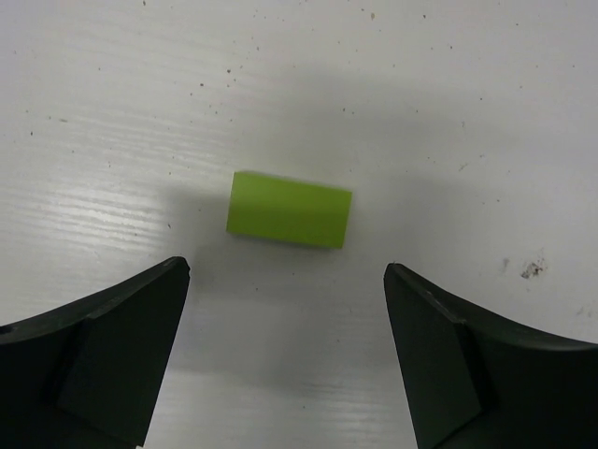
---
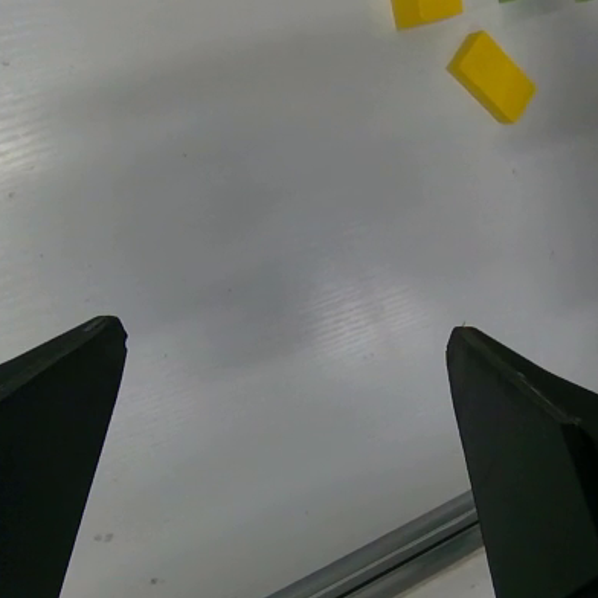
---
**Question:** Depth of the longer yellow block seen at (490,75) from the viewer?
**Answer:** Somewhere near 32.9 centimeters.

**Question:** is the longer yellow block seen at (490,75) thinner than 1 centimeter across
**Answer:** No

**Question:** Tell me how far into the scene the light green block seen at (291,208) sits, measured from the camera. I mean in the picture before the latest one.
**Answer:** I'd estimate 15.4 centimeters.

